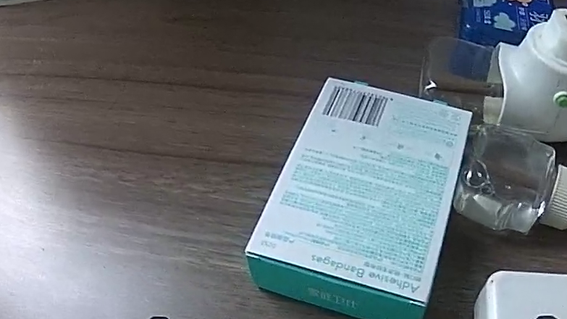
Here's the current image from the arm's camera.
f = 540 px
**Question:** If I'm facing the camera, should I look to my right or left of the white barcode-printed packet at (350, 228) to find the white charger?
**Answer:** Left

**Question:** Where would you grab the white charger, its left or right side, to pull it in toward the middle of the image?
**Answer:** Left

